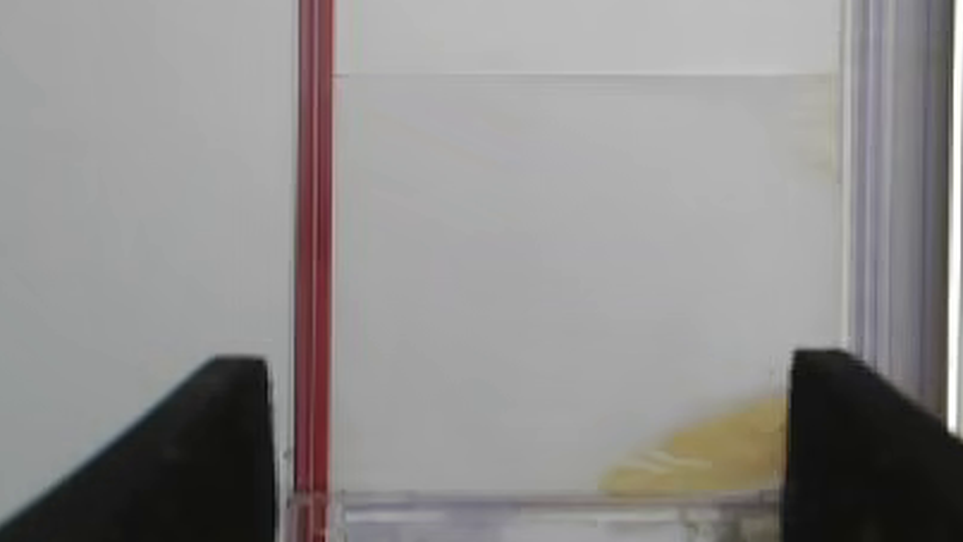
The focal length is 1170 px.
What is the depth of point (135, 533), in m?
0.08
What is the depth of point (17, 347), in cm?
34.8
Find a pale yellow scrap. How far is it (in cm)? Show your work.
Location: (713, 450)
Edge pixels: (688, 422), (703, 497)
Size in the image = sqrt((703 - 688)^2 + (497 - 422)^2) = 76 px
Actual size ≈ 2.3 cm
Depth = focal length * actual size / size in the image = 1170 * 2.3 / 76 = 35.4 cm
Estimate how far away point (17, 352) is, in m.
0.35
